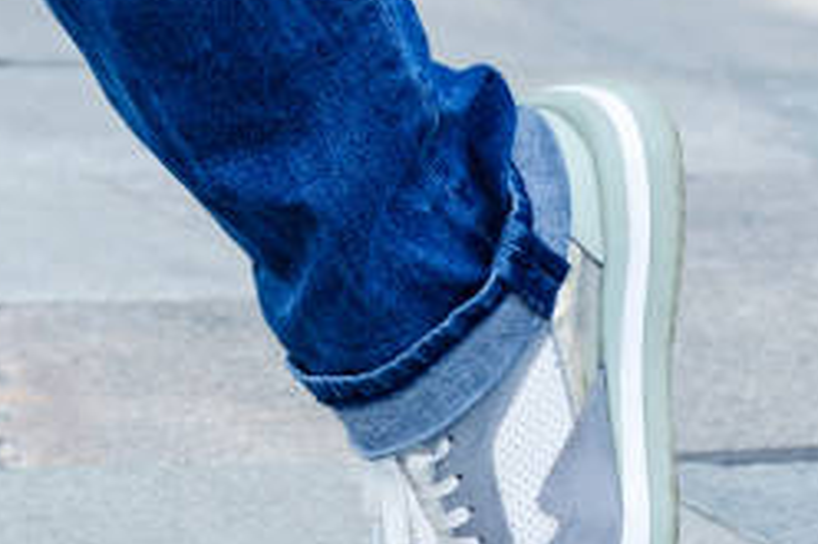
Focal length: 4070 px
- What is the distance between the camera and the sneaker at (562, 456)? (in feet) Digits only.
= 5.5
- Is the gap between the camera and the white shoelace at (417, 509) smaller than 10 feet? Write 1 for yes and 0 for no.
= 1
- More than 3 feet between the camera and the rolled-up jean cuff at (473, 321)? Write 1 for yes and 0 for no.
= 1
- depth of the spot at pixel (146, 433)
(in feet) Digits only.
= 7.3
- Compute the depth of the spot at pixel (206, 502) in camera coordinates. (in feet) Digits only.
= 6.8
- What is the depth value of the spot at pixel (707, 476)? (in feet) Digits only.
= 7.1
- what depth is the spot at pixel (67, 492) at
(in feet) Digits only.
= 6.8
